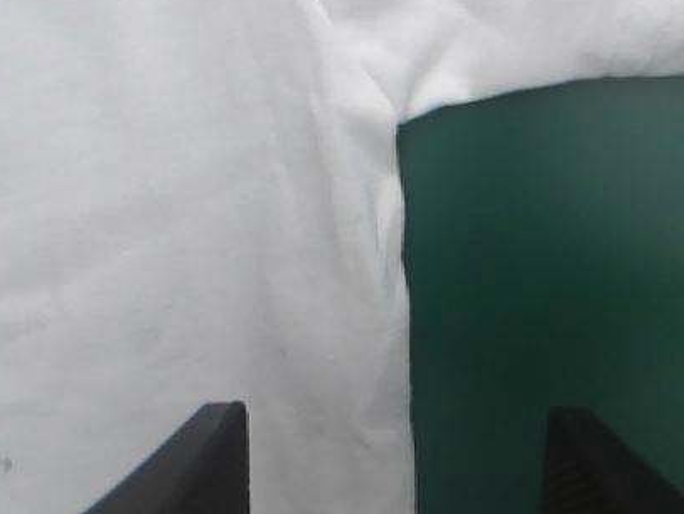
<question>At what distance from the camera does pixel (506, 449) appear? Reply in plain English.</question>
<answer>Pixel (506, 449) lies at roughly 16.1 centimetres from the camera.</answer>
<question>Pixel (408, 309) — depth? Reply in plain English.</question>
<answer>Judging by eye, pixel (408, 309) is 15.9 centimetres from the camera.</answer>
<question>distance camera pixel (642, 130)
Reply in plain English.</question>
<answer>The estimated depth of pixel (642, 130) from the camera is 14.6 centimetres.</answer>
<question>In this picture, how far from the camera is pixel (524, 253)? Reply in plain English.</question>
<answer>The distance between the camera and pixel (524, 253) comes out to 15.3 centimetres.</answer>
<question>In this picture, how far from the camera is pixel (17, 122)? Reply in plain English.</question>
<answer>The estimated depth of pixel (17, 122) from the camera is 16.3 centimetres.</answer>
<question>How far away from the viewer does pixel (106, 283) sit? Reply in plain English.</question>
<answer>The distance from the camera to pixel (106, 283) is 16.6 centimetres.</answer>
<question>What depth does the camera see pixel (560, 100) at? Reply in plain English.</question>
<answer>The z-distance from the camera to pixel (560, 100) is 14.7 centimetres.</answer>
